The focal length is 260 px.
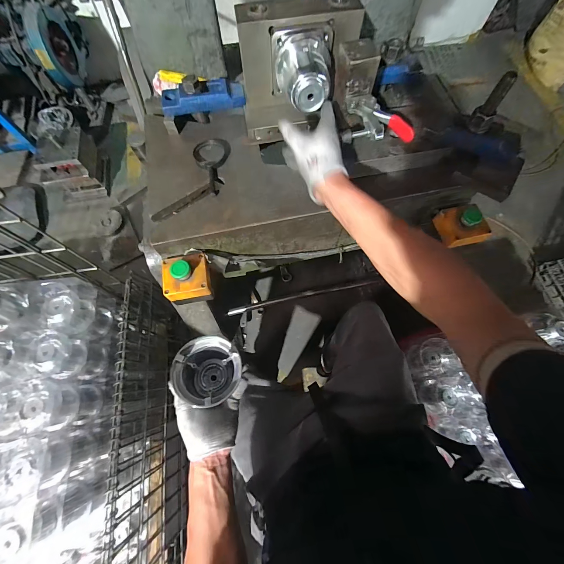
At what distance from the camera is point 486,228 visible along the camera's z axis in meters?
0.490

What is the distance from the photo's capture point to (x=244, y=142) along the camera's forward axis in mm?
526

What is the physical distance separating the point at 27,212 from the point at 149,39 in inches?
50.05

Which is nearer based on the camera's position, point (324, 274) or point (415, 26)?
point (324, 274)

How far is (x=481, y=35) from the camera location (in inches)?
68.97

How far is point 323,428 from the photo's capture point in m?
0.469

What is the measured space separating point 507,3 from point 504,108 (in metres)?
0.667

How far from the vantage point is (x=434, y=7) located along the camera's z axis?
1492mm

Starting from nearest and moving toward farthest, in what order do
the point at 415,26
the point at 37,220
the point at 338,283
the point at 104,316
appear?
1. the point at 104,316
2. the point at 338,283
3. the point at 37,220
4. the point at 415,26

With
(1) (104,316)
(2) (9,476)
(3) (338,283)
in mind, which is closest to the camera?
(2) (9,476)

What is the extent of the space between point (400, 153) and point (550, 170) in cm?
160.6

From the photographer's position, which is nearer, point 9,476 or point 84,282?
point 9,476

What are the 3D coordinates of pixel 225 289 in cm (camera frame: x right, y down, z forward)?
(-24.7, 3.4, 115.8)

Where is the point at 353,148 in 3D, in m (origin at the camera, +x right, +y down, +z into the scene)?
(0.128, -0.239, 0.470)

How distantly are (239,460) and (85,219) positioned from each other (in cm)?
144.8

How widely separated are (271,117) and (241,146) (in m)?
0.083

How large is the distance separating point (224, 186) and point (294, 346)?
0.798 m

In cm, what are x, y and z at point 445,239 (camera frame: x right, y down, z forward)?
(32.3, -8.4, 52.0)

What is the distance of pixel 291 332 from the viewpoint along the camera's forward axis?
115.0 cm

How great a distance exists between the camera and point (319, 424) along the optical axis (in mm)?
477

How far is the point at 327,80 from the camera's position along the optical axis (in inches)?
16.45

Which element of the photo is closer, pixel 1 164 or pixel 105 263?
pixel 105 263

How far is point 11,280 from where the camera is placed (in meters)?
0.630
